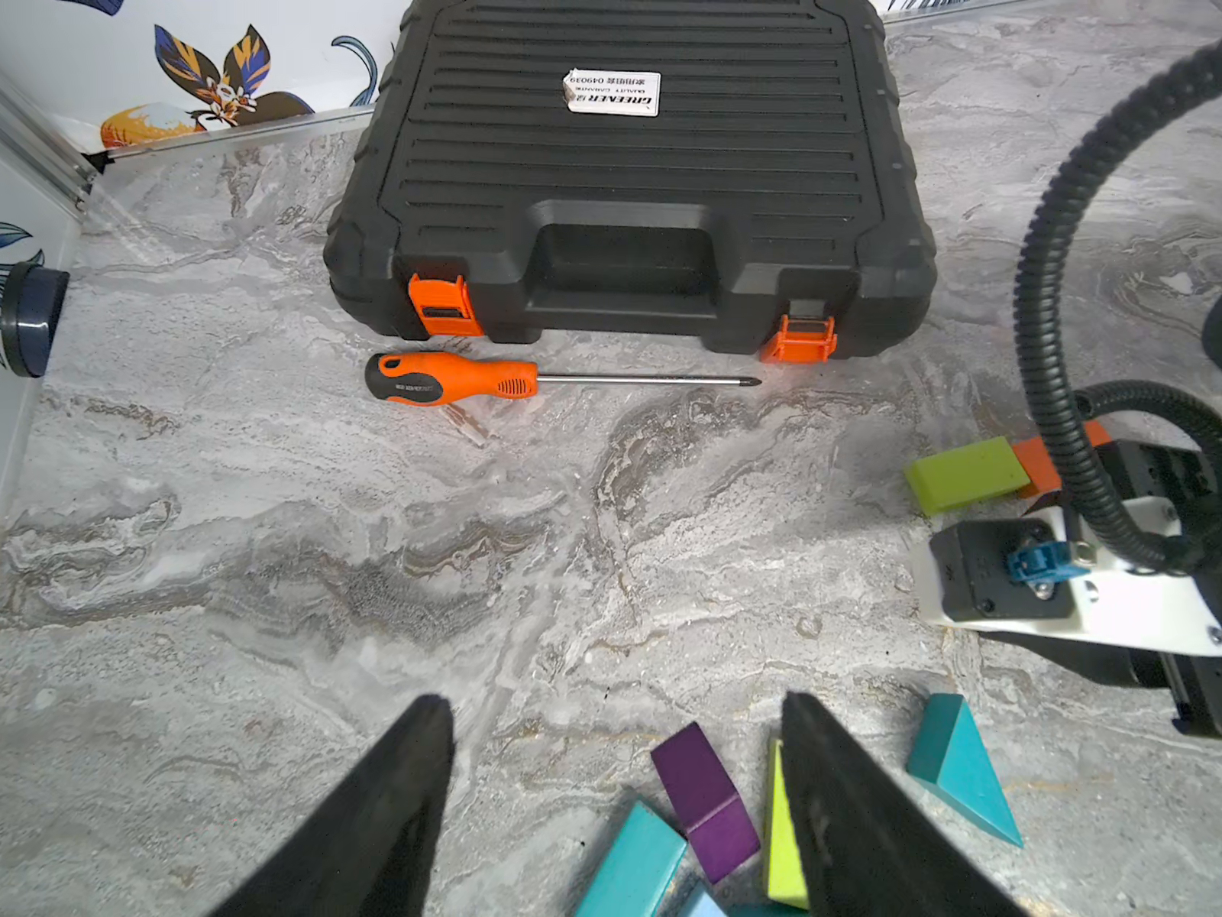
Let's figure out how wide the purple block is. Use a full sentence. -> A grasp on the purple block requires a jaw opening of about 3.0 centimetres.
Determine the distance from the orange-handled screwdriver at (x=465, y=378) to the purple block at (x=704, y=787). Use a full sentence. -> In the real scene, the orange-handled screwdriver and the purple block are separated by 25.1 centimetres, point to point.
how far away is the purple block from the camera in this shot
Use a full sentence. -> From the viewpoint of this photo, the purple block is 24.4 centimetres away.
